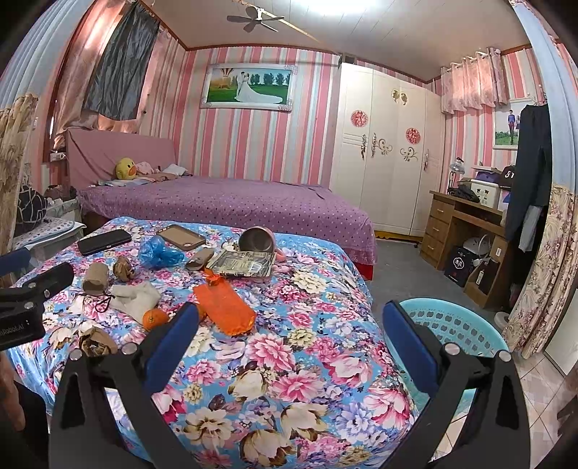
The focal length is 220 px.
Determine the distance from the orange bag at (224, 310) to the light blue basket at (455, 324).
a: 2622mm
b: 795mm
c: 1444mm
d: 438mm
Answer: d
How long would a straight line from point (315, 229) to point (321, 379) be?
a: 986mm
b: 2080mm
Answer: a
What's the depth of the orange bag at (224, 310) in this frame?
a: 564mm
b: 1085mm
c: 2087mm
d: 293mm
Answer: d
Looking at this photo, what's the depth of point (385, 137)?
a: 2296mm
b: 5004mm
c: 1053mm
Answer: a
